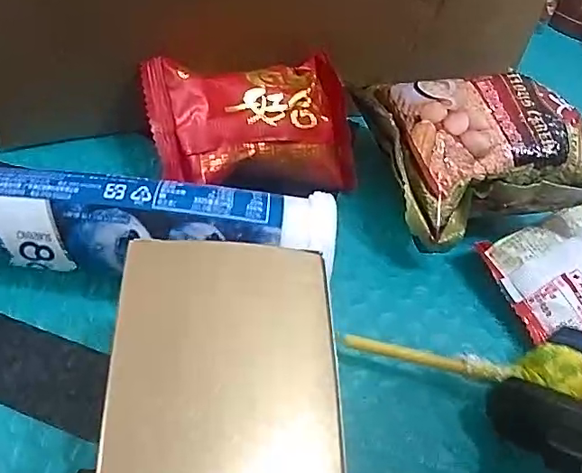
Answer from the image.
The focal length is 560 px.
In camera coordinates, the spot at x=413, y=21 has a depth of 200 millimeters.
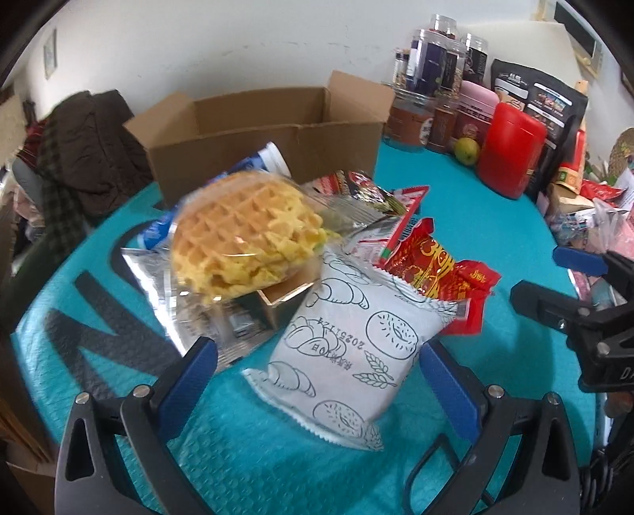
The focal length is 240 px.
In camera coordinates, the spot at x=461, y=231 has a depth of 239 millimeters.
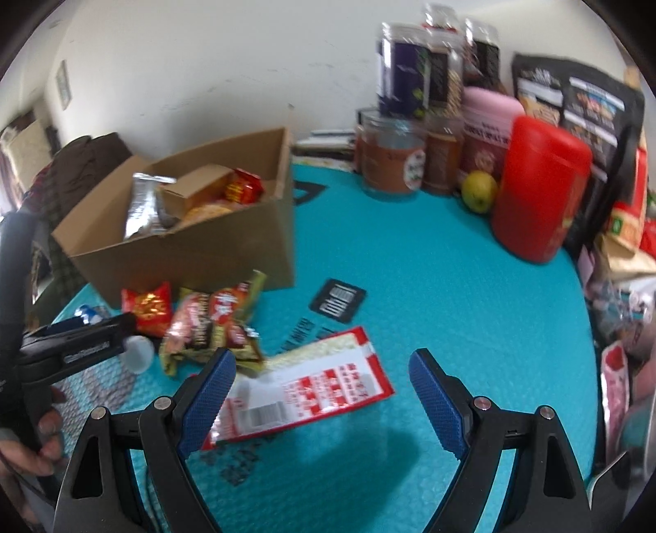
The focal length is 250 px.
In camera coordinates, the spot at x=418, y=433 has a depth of 131 millimeters.
